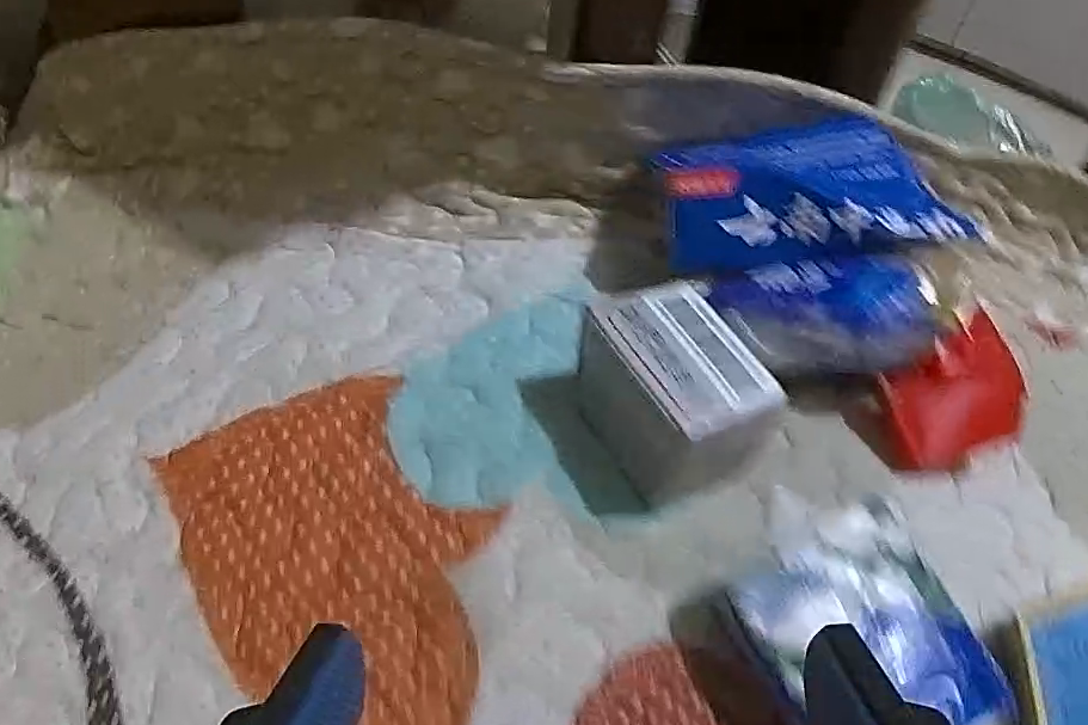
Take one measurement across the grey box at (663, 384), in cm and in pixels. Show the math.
True size: about 4.9 cm
Opposite edges: (595, 437), (733, 330)
Size in the image = sqrt((733 - 595)^2 + (437 - 330)^2) = 175 px
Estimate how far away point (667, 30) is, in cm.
22.9
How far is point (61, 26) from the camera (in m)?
0.205
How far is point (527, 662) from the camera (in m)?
0.176
